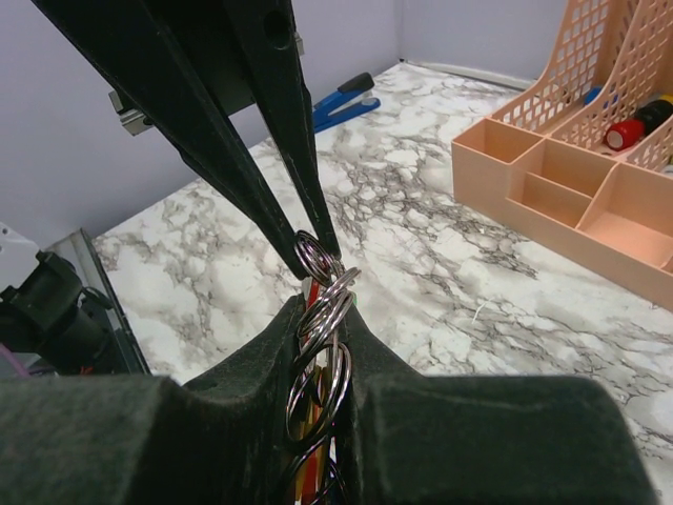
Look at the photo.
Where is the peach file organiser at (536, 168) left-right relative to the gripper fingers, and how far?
Laterally, the peach file organiser lies away from the gripper tips by 236mm to the right.
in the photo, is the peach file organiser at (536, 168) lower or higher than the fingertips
The peach file organiser at (536, 168) is higher in the photo.
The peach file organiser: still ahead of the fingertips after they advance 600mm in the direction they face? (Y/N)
N
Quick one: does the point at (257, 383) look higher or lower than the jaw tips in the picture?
In the picture, the point at (257, 383) appears lower than the jaw tips.
